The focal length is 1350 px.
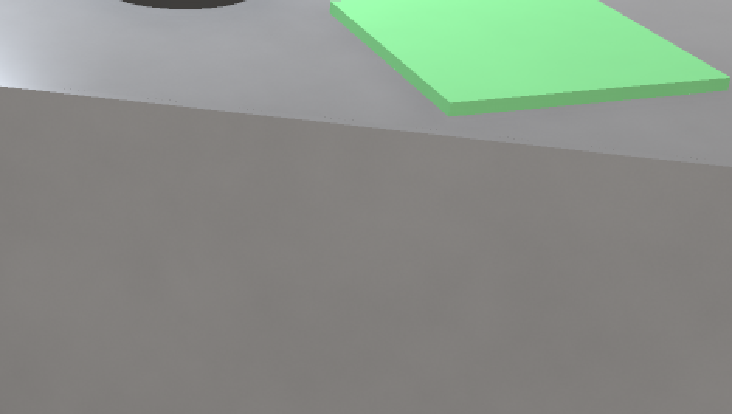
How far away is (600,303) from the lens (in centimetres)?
45.0

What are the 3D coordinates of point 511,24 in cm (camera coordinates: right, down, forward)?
(5.5, -7.0, 52.1)

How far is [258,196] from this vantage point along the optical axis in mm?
448

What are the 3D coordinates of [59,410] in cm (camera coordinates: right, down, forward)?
(-11.5, 7.6, 49.6)

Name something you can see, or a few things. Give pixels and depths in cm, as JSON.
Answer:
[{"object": "tile", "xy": [521, 50], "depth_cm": 49.5}]

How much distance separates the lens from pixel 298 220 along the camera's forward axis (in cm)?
45.0

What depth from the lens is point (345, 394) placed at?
1.568 feet

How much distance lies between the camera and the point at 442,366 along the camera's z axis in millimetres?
468

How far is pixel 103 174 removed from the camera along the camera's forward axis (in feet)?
1.480

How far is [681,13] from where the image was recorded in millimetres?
565

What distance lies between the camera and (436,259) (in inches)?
17.74
